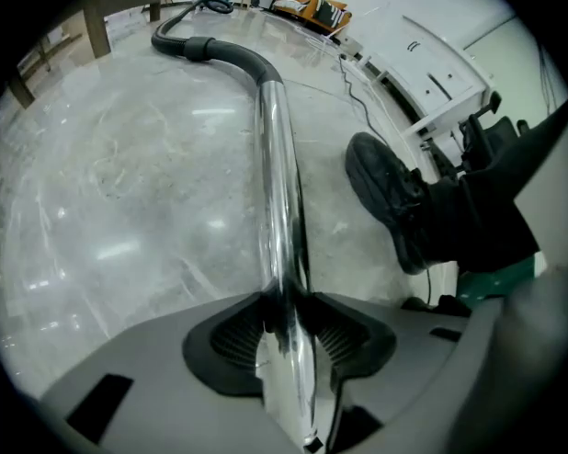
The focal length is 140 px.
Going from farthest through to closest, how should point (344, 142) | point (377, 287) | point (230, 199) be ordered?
point (344, 142), point (377, 287), point (230, 199)

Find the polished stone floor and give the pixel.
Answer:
(127, 177)

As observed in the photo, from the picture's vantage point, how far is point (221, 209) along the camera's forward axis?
0.116 meters

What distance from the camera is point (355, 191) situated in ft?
0.636

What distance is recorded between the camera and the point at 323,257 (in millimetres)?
152

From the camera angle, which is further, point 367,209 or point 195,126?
point 367,209

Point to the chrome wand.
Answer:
[278,177]

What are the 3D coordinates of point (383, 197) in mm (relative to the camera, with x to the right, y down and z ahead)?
(143, -43, 172)

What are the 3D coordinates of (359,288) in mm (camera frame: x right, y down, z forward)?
(103, 83, 166)

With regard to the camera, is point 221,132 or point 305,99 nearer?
point 221,132

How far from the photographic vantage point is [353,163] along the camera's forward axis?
17.8cm

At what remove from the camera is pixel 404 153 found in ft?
1.238

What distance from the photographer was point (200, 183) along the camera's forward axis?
0.113 meters

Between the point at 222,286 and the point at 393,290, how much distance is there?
274mm

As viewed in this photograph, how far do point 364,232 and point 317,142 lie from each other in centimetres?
14.9

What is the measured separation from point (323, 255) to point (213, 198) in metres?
0.127

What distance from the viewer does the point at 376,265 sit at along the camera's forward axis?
187mm

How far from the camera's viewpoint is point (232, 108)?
0.140 metres

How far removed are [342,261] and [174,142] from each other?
0.232 metres
